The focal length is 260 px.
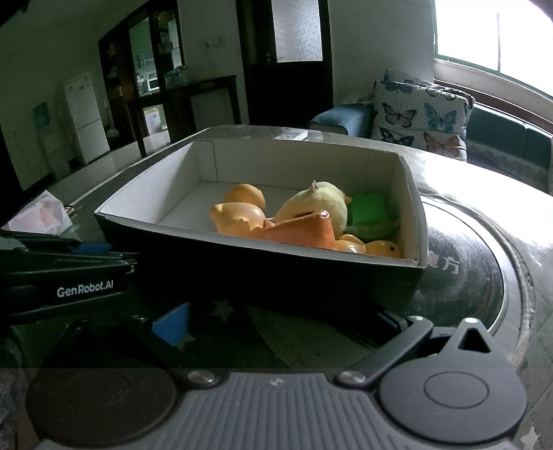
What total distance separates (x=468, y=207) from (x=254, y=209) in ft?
0.98

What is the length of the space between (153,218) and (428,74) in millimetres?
1892

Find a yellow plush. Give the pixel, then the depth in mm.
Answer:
(321, 201), 210 mm

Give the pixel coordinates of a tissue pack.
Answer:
[41,215]

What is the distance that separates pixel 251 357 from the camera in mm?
166

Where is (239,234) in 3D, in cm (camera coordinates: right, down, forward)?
(-2.9, -0.5, 20.1)

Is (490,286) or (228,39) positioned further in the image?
(228,39)

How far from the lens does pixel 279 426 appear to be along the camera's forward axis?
40mm

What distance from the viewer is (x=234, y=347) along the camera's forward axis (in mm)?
173

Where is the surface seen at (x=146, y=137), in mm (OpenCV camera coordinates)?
(-1932, -1531, 3268)

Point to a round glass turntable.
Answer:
[484, 277]

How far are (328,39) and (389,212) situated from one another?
192.0cm

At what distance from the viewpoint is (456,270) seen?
0.21m

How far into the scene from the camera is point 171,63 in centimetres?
239.2

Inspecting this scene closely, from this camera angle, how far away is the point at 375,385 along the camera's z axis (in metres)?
0.05

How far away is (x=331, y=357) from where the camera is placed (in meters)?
0.16

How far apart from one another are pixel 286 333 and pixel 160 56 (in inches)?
138.77

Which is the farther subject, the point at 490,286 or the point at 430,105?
the point at 430,105

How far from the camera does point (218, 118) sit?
95.49 inches

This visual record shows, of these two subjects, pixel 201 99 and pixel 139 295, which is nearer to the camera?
pixel 139 295
